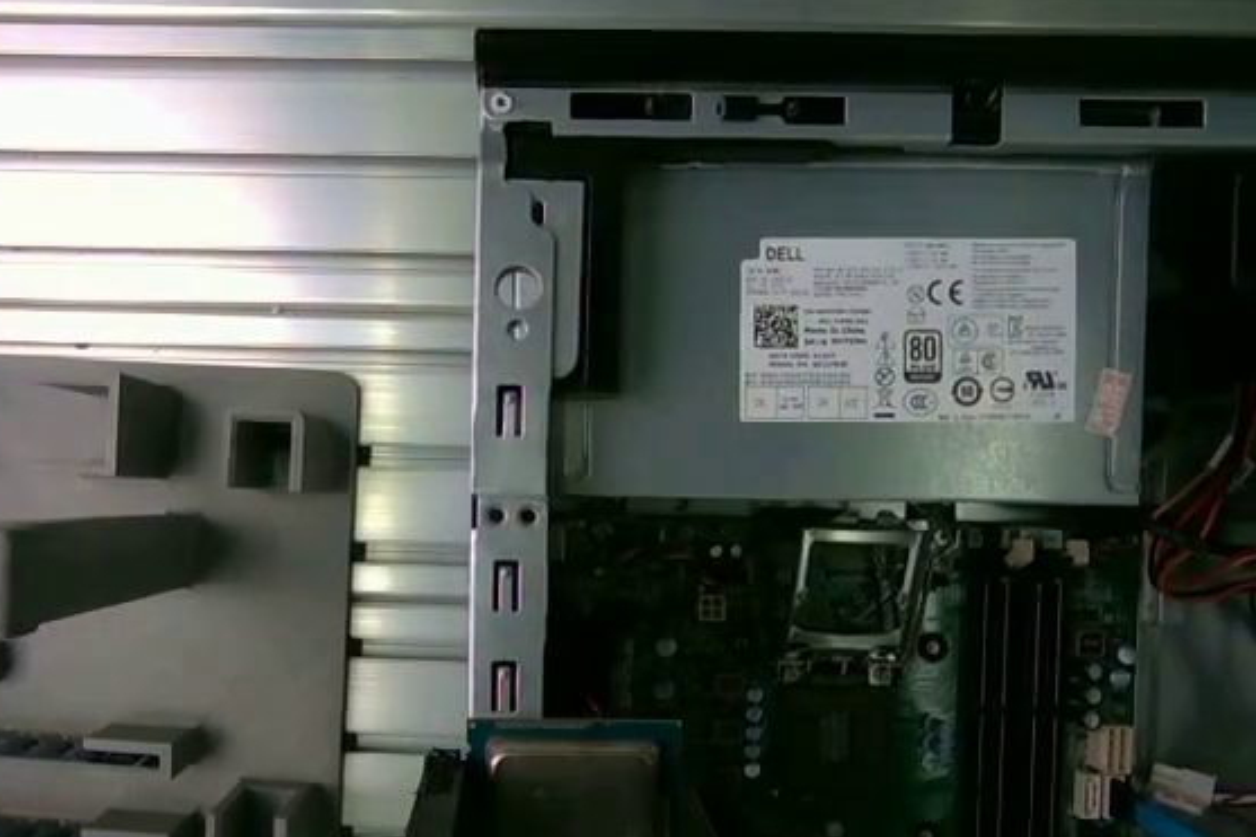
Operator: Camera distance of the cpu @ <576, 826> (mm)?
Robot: 156 millimetres.
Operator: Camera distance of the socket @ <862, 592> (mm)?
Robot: 350 millimetres.
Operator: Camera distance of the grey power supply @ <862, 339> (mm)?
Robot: 207 millimetres.
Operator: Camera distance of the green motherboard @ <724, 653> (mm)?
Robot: 351 millimetres.
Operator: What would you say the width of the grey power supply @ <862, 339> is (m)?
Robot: 0.077 metres.
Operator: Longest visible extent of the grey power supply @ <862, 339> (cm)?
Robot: 12.2 centimetres.
